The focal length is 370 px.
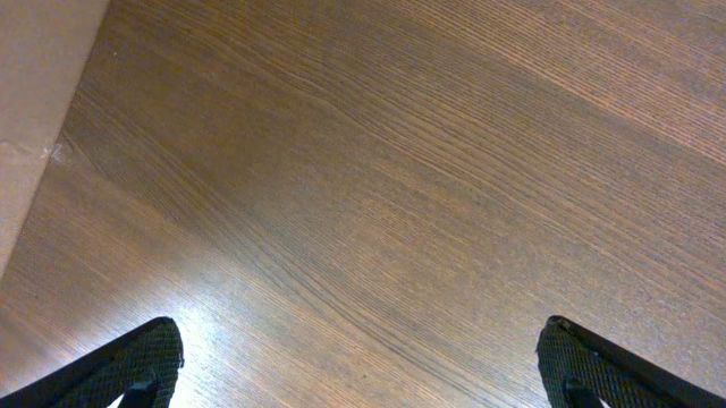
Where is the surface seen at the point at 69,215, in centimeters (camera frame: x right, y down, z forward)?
(-33.1, 1.2, 40.9)

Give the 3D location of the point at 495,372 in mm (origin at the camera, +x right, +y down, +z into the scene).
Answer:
(115, 147, 321)

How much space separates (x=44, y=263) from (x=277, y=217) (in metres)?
0.295

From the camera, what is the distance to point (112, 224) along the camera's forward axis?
398 millimetres

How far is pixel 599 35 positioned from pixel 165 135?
411 mm

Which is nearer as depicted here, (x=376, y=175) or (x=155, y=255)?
(x=376, y=175)

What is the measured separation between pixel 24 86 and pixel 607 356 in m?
0.505

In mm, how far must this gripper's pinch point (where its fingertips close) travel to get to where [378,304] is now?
252

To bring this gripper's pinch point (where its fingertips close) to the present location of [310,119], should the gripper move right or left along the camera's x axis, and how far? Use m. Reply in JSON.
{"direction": "left", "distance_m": 0.050}

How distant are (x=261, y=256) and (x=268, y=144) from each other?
110mm

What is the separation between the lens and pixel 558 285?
12.14 inches

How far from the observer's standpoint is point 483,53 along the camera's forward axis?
0.314m

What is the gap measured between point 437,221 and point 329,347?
0.158 meters

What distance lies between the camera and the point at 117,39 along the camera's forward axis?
38.8 centimetres

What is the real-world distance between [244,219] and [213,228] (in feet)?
0.117

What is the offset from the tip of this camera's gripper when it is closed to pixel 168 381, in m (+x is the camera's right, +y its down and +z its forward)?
(-0.047, 0.010, -0.006)

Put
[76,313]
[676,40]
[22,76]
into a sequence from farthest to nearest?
[76,313] > [22,76] > [676,40]

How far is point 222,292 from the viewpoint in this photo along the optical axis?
1.224ft

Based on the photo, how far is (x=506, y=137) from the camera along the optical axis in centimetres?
31.2

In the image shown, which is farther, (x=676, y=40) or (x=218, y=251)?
(x=218, y=251)

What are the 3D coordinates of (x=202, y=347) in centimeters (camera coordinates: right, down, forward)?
(-16.8, 14.8, 38.1)

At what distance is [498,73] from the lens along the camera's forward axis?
12.27 inches

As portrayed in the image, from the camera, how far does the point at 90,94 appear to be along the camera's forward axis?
39.7cm

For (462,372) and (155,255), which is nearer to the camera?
(462,372)

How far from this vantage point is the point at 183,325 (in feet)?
1.260

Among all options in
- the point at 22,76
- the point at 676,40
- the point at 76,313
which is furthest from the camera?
the point at 76,313

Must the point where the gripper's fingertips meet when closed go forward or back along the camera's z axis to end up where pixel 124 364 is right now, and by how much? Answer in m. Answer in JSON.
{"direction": "back", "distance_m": 0.022}
